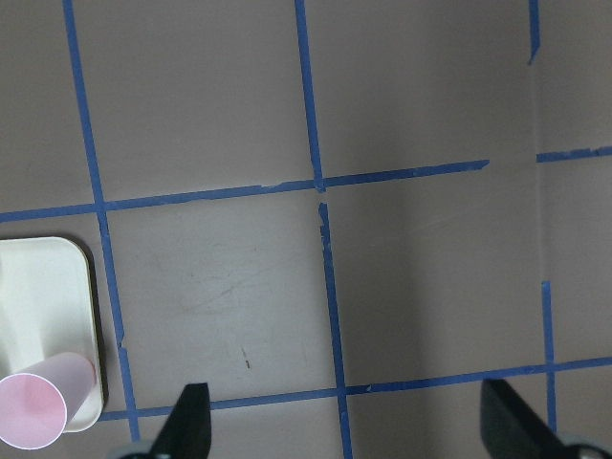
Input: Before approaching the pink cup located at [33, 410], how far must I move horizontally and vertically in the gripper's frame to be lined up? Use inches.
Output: 11.9 inches left / 6.5 inches down.
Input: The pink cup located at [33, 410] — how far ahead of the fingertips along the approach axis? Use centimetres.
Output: 28.4 centimetres.
